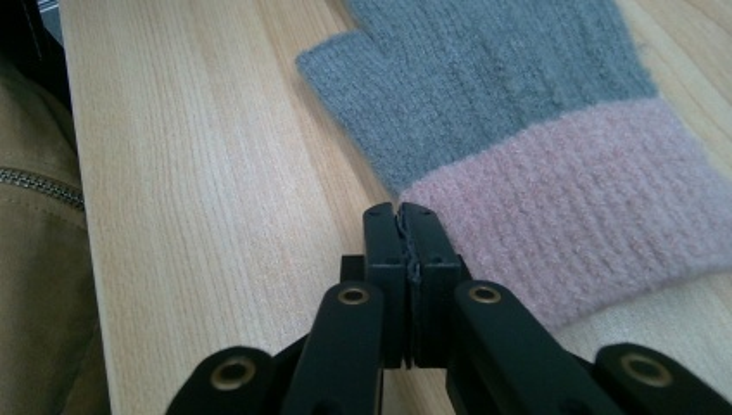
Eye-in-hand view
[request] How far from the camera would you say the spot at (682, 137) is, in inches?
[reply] Approximately 4.0in.
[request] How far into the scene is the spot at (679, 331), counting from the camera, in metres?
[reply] Approximately 0.100m.
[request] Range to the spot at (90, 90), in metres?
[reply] Approximately 0.150m.
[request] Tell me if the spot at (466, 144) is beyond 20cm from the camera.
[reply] No.
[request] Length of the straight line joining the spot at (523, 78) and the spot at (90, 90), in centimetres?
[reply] Approximately 16.4cm.
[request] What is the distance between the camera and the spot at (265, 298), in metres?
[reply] Approximately 0.115m.
